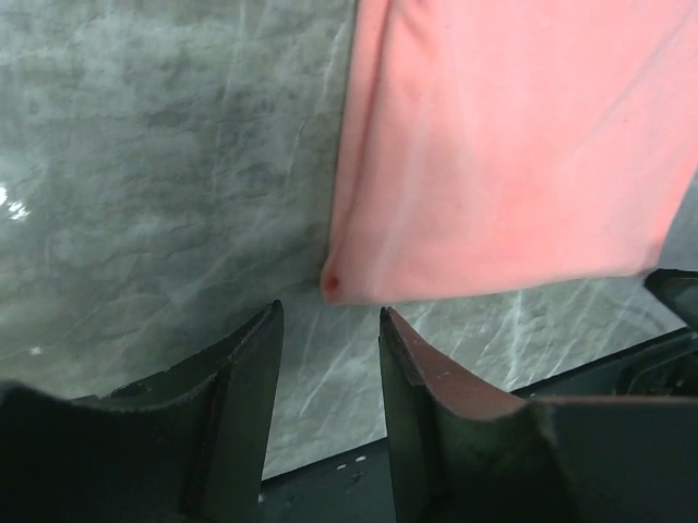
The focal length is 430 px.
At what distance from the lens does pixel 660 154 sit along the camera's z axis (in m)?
0.226

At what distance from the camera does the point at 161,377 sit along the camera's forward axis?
82 millimetres

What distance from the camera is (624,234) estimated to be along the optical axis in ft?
0.778

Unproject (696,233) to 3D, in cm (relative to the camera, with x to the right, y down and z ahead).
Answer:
(26.1, -2.3, 31.6)

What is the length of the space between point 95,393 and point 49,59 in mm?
94

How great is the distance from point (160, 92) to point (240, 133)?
0.023 meters

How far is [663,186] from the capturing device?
0.240m

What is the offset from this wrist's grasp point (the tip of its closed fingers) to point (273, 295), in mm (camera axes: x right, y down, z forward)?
(-20, -7, 0)

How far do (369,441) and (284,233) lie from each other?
0.397ft

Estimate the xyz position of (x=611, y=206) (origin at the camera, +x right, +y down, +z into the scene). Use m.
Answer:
(0.138, -0.030, 0.221)

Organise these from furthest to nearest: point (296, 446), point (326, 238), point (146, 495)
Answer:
point (296, 446), point (326, 238), point (146, 495)

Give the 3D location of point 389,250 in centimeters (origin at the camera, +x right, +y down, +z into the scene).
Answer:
(1.5, -0.5, 15.3)

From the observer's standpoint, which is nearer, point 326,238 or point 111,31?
point 111,31

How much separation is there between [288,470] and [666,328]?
34.4cm

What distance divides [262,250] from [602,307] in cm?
24.5

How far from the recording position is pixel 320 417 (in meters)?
0.184

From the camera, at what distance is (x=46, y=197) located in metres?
0.106

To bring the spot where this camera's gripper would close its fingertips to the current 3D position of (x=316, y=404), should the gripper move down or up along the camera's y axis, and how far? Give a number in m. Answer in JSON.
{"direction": "down", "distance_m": 0.042}

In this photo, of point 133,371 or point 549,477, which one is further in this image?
point 133,371

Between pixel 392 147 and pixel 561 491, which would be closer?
pixel 561 491

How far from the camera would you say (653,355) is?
353mm

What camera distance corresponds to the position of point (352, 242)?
5.69 inches

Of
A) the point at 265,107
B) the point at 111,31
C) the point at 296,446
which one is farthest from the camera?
the point at 296,446

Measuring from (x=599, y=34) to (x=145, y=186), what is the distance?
0.591ft

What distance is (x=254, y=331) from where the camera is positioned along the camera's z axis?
0.113m

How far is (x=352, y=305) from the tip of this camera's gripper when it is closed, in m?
0.022

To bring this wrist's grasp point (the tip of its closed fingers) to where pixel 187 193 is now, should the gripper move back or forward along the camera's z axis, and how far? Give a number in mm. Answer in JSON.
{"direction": "back", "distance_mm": 27}
